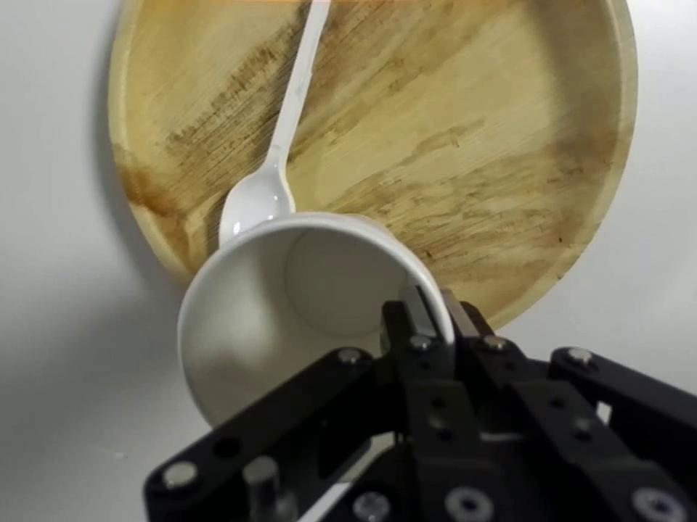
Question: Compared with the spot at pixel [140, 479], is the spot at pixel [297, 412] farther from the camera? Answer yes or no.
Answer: no

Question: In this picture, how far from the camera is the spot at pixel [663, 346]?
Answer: 36.0 centimeters

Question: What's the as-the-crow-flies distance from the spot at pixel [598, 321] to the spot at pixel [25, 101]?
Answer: 37.5 centimeters

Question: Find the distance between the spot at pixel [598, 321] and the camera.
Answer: 35.2 centimeters

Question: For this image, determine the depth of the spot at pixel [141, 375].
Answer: 35.0 centimeters

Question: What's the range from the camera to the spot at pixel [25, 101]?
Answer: 30.1 centimeters

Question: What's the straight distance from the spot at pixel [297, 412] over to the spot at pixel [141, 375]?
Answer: 28.3 centimeters

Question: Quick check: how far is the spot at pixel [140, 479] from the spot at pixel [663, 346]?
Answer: 37.0 centimeters

